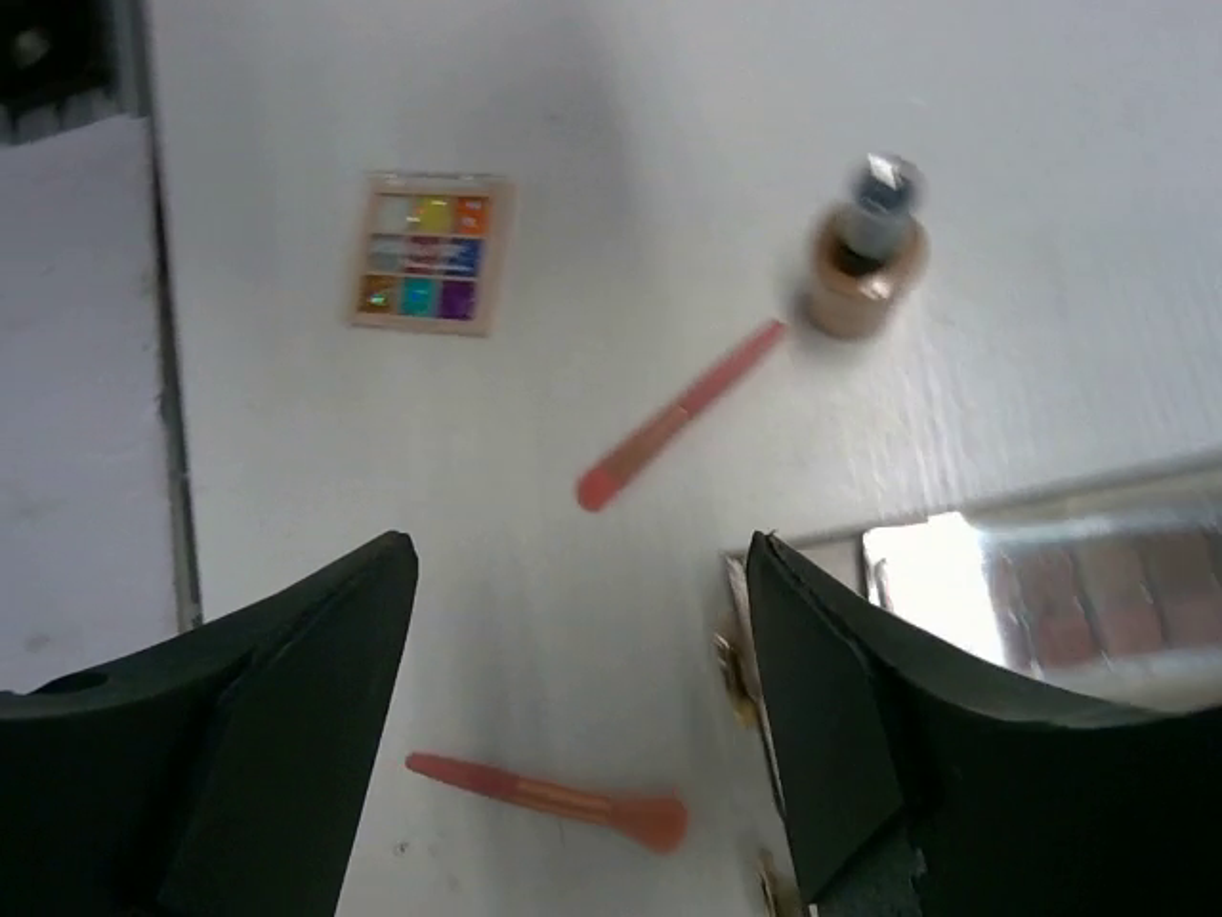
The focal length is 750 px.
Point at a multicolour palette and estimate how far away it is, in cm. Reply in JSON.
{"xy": [430, 253], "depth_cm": 33.3}
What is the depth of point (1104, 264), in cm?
27.7
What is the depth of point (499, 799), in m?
0.303
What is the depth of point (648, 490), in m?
0.304
